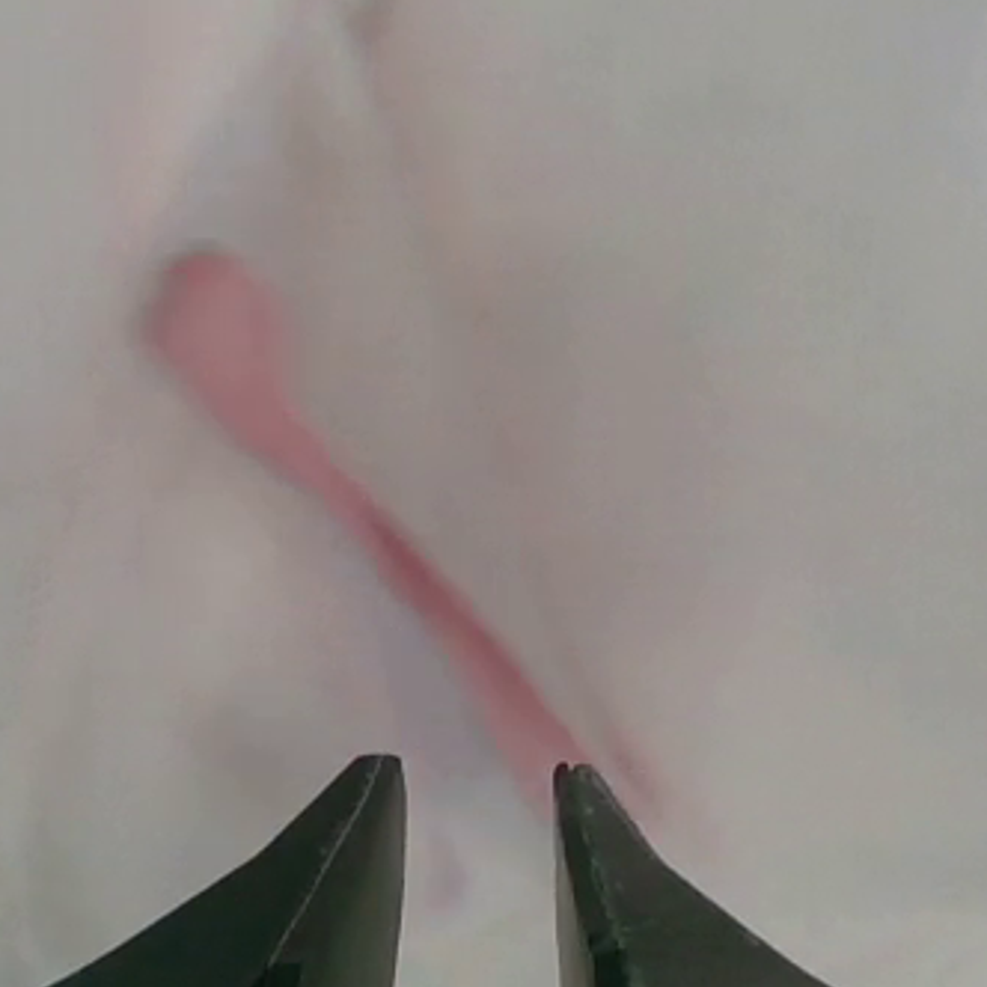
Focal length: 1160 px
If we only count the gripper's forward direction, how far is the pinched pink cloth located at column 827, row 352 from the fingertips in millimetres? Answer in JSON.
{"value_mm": 83}
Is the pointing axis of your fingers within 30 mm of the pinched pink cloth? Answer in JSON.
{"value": false}
